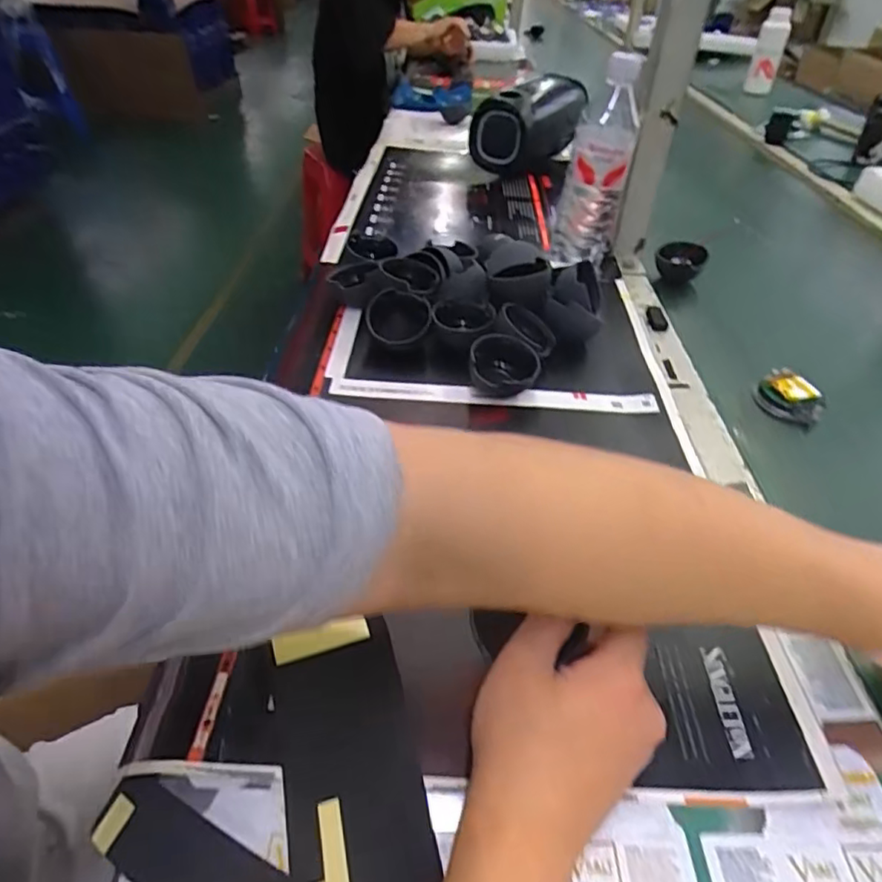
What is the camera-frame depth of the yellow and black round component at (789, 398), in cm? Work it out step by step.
Edges: (758, 382), (821, 413)
Actual span across the line of sight ≈ 6.6 cm
Apparent span = √((821 - 758)² + (413 - 382)²) = 70 px
Focal length ≈ 590 px
Distance from the camera = focal length × actual span / apparent span = 590 × 6.6 / 70 = 55.6 cm
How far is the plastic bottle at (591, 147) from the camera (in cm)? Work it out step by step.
Edges: (623, 51), (573, 264)
Actual span across the line of sight ≈ 24.5 cm
Apparent span = √((623 - 573)² + (264 - 51)²) = 219 px
Distance from the camera = focal length × actual span / apparent span = 590 × 24.5 / 219 = 66.0 cm
